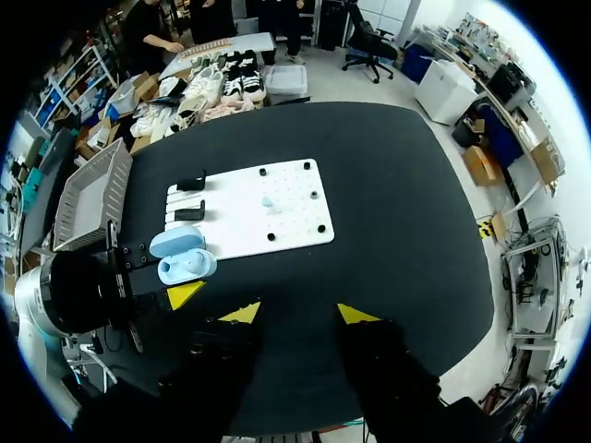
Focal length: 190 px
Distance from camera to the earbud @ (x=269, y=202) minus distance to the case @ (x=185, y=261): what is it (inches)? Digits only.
6.2

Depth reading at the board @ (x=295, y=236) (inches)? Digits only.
12.2

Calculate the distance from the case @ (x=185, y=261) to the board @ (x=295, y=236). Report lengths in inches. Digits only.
7.7

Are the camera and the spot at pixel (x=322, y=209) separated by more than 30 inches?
Nope.

